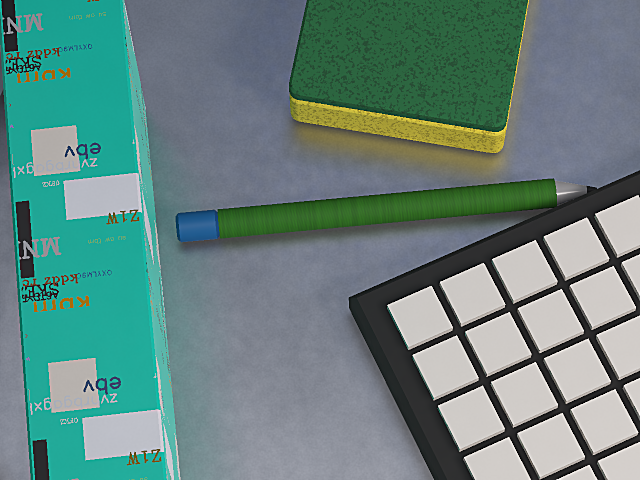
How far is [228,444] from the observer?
0.780 metres

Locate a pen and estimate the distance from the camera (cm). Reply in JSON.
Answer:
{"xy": [375, 209], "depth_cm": 80.0}

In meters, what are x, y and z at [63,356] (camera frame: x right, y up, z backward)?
(-0.075, -0.034, -0.697)

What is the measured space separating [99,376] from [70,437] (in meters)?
0.020

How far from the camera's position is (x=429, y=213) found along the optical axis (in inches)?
31.55

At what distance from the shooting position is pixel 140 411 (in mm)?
690

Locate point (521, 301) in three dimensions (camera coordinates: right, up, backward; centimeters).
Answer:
(6.6, -2.0, -78.2)

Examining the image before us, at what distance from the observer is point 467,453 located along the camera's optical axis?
76.3 cm

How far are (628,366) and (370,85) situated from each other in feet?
0.419

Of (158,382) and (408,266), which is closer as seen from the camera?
(158,382)

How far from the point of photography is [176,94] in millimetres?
828

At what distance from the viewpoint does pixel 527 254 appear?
0.785 m

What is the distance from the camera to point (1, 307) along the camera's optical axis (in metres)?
0.799

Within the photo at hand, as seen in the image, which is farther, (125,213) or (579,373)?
(579,373)

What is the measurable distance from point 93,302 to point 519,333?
15.0 centimetres

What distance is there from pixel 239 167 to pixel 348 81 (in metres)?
0.049

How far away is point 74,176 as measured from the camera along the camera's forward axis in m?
0.719

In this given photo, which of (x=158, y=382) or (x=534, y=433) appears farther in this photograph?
(x=534, y=433)
